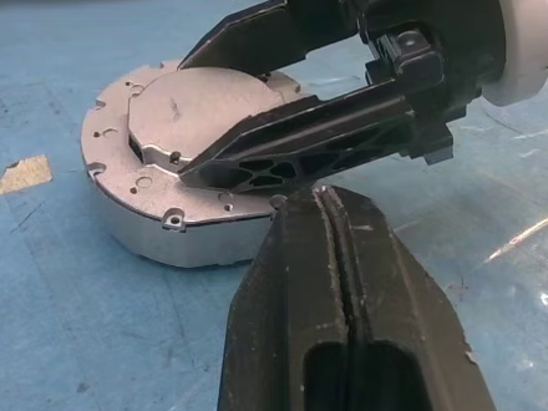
I'm trying to tell which is farther from the camera, the surface at column 26, row 325 or the surface at column 52, row 54.
surface at column 52, row 54
The surface at column 529, row 118 is further than the surface at column 409, row 259 by how much? Report lengths in meters. Leave out the unit.
0.237
depth of the surface at column 131, row 358
Report lengths in meters. Leave out the unit.
0.147
Range to the surface at column 201, row 177? Report lengths in meters. Leave out the unit.
0.155
Estimate depth: the surface at column 206, row 168. Report lengths in meters. Leave out the unit.
0.151
Measure how far the surface at column 409, row 259 and the surface at column 206, row 168 are from each other. Report lengths in meters. Leave out the unit.
0.088
